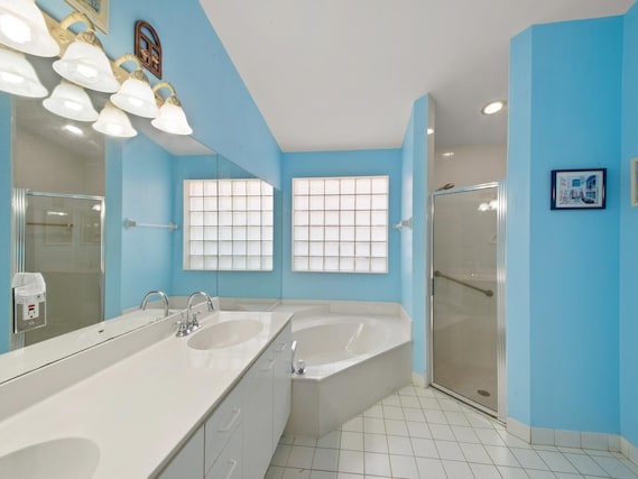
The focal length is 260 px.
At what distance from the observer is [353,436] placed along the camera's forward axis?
1694 mm

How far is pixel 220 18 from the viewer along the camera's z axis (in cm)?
160

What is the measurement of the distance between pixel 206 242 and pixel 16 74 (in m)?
1.10

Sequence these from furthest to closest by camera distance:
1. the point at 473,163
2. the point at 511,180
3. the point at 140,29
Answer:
the point at 473,163 > the point at 511,180 > the point at 140,29

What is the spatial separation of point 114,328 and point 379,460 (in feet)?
5.11

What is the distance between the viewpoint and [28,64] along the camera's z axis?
75 cm

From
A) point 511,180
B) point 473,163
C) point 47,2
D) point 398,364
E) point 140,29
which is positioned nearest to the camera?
point 47,2

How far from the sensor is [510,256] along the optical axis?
1675 millimetres

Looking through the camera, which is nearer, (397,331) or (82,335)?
(82,335)

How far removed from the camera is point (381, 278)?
3.19m

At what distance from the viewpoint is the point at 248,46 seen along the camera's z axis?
5.83ft

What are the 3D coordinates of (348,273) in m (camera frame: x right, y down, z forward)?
(0.38, 0.42, 3.24)

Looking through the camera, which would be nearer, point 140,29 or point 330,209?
point 140,29

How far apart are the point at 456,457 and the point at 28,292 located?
2.14 metres

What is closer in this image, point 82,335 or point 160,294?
point 82,335

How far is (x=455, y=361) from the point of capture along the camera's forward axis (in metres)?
2.21

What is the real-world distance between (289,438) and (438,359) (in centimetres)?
140

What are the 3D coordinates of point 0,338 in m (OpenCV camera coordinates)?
(-0.84, 0.26, 0.73)

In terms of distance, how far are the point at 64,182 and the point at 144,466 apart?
863 millimetres

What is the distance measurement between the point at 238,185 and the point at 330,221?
4.84ft

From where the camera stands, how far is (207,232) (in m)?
1.75

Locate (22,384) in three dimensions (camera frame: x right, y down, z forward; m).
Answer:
(-0.79, 0.39, 0.73)

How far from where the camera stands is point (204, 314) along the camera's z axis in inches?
63.8
